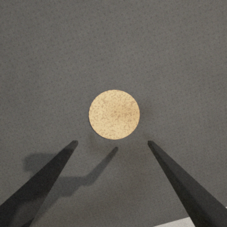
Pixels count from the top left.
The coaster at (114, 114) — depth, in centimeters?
19.0 centimeters

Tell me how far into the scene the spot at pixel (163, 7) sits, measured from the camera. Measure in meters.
0.161 meters

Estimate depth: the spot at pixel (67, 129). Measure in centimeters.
19.8 centimeters

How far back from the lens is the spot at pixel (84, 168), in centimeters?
21.6 centimeters

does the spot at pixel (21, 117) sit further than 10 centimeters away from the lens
yes

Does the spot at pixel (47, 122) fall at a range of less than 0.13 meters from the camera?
no

